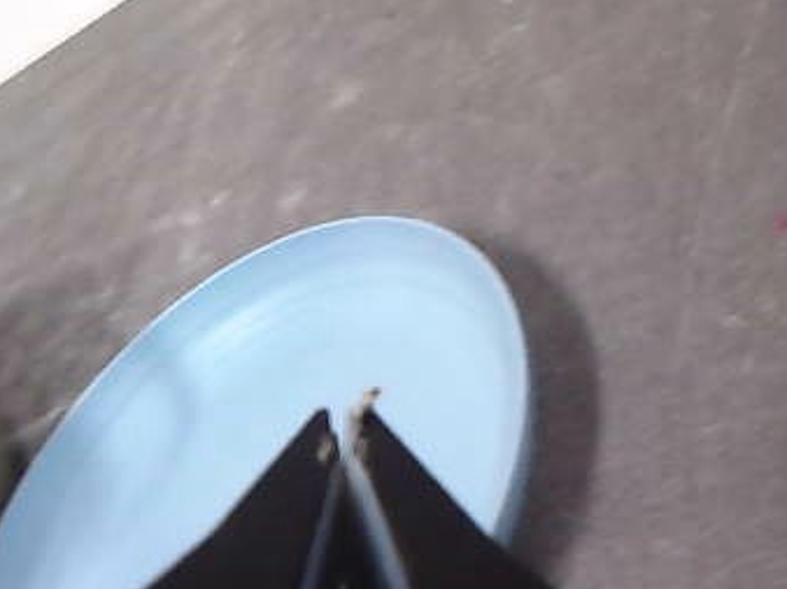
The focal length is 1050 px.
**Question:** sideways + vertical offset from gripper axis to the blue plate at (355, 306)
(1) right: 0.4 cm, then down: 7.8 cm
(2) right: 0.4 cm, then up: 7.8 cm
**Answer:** 1

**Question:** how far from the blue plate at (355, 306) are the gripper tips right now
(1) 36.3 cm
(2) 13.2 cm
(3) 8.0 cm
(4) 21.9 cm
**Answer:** 4

